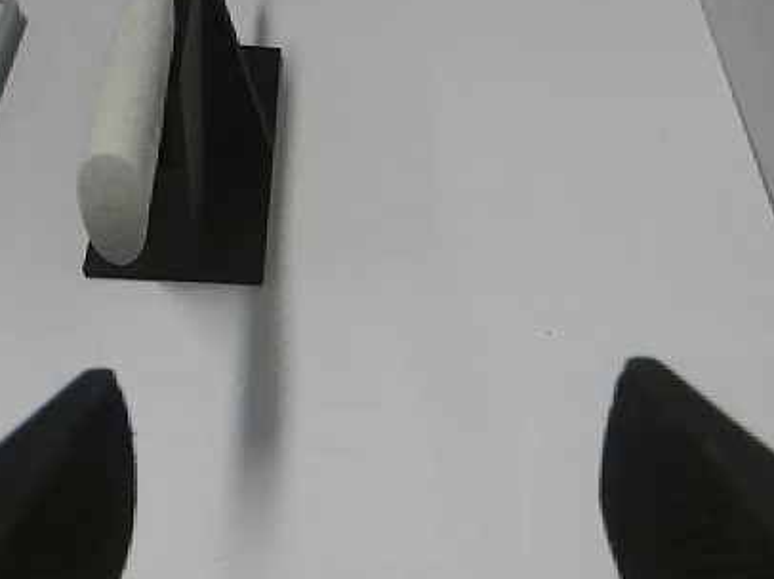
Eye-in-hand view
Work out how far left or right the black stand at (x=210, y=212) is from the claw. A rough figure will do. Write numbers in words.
left seven centimetres

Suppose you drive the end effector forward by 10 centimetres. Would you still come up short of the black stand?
yep

